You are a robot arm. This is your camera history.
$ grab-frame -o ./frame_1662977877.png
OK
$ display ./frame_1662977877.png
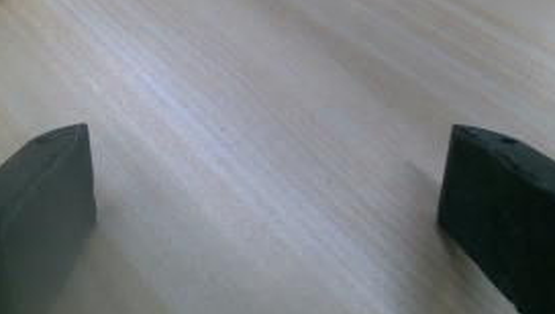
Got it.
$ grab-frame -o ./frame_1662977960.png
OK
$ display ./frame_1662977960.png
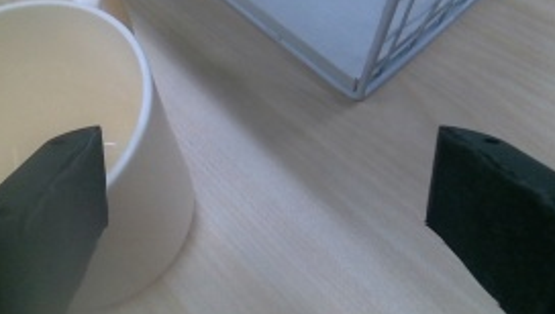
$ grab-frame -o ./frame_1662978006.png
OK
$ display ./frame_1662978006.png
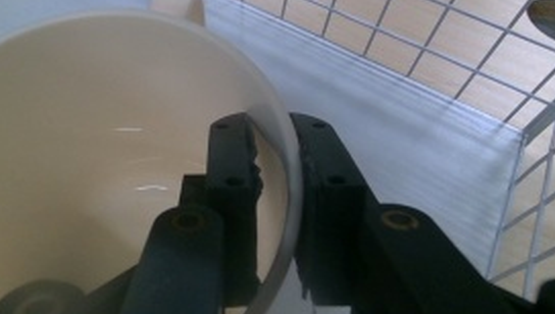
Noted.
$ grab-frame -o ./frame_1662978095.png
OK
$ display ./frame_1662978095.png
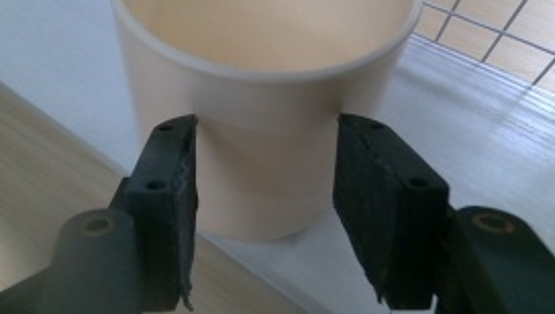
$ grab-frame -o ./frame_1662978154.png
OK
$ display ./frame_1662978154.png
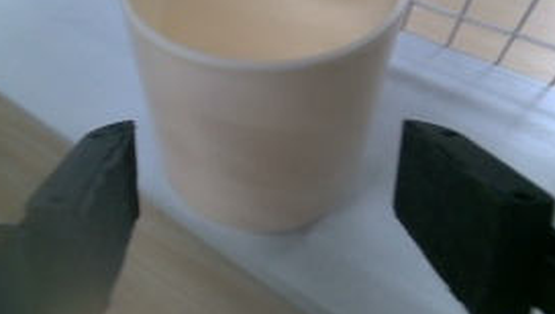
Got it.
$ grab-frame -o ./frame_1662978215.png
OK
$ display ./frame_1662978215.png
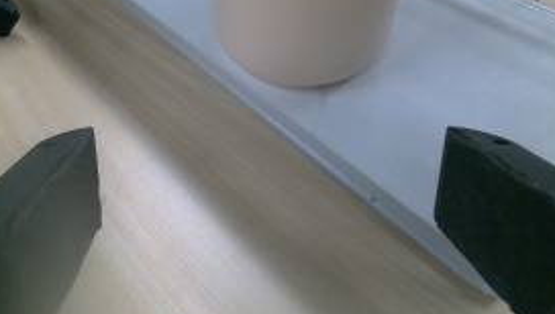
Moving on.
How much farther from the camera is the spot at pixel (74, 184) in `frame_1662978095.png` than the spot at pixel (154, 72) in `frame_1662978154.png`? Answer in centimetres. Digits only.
7.5
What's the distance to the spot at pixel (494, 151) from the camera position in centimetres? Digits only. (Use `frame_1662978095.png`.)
20.5
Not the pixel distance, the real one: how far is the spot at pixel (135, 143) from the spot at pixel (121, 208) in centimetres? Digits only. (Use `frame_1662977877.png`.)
1.7
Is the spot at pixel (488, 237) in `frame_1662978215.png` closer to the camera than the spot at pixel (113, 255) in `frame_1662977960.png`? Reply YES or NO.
YES
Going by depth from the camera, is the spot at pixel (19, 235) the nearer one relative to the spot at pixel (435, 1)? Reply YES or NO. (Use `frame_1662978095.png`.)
YES
